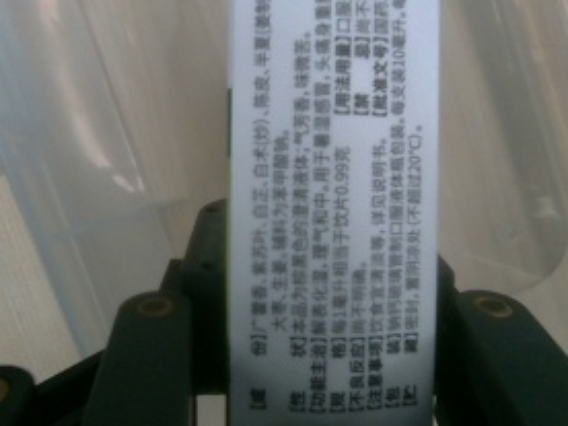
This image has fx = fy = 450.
depth at the spot at pixel (180, 36) (centimeters) = 19.4
depth at the spot at pixel (231, 293) (centimeters) = 6.7
depth at the spot at pixel (31, 332) (centimeters) = 19.9
depth at the spot at pixel (346, 418) (centimeters) = 6.9
depth at the spot at pixel (293, 369) (centimeters) = 6.8
depth at the spot at pixel (83, 247) (centimeters) = 19.8
the spot at pixel (420, 377) range from camera (centimeters) = 7.1
Euclidean the spot at pixel (293, 369)–the spot at pixel (83, 247) (centimeters) = 16.0
